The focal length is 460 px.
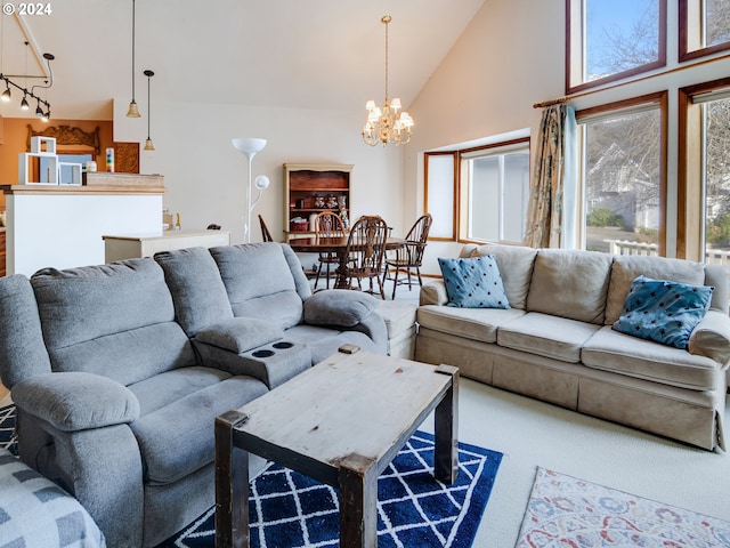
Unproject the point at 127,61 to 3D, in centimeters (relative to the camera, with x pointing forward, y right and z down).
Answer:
(596, -310, -278)

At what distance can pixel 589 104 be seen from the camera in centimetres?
441

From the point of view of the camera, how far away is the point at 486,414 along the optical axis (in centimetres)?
268

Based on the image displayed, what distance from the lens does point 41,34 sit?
217 inches

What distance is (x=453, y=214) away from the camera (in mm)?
7102

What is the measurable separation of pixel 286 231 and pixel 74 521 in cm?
579

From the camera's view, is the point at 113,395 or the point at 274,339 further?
the point at 274,339

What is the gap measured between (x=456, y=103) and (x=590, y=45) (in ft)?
6.58

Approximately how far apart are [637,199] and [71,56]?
6.79 meters

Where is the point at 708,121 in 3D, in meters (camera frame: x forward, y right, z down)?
(3.56, 2.68, -1.19)

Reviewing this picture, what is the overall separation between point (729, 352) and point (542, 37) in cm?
395

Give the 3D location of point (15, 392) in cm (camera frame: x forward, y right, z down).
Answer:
(160, -123, 42)

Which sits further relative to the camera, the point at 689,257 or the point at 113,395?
the point at 689,257

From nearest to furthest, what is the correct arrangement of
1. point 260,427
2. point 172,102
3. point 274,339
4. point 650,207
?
point 260,427, point 274,339, point 650,207, point 172,102

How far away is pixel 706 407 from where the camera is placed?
2.25 metres

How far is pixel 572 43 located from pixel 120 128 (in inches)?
233

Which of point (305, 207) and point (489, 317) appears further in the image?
point (305, 207)

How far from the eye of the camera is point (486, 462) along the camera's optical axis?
217 cm

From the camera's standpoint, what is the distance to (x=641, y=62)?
400 cm

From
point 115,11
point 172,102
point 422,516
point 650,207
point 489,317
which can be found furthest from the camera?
point 172,102

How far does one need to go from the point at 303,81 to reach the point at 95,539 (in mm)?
6355

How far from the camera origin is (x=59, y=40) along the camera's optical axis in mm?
5590

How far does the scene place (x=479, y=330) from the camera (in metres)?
3.06
